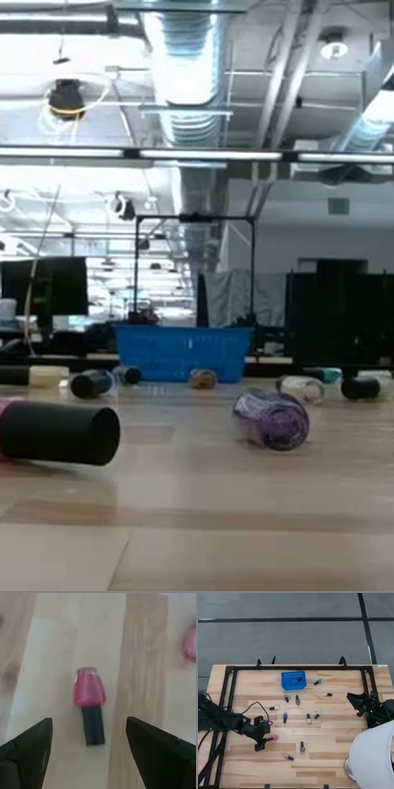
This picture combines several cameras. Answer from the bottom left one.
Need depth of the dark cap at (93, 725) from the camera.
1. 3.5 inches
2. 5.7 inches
2
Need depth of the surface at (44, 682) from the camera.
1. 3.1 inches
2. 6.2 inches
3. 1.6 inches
2
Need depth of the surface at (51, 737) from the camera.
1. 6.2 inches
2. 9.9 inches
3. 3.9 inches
3
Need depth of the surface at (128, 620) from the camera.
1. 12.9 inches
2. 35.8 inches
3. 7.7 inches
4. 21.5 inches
3
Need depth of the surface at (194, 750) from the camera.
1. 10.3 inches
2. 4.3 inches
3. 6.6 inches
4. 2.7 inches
4
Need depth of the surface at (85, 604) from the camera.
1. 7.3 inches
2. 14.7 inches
1
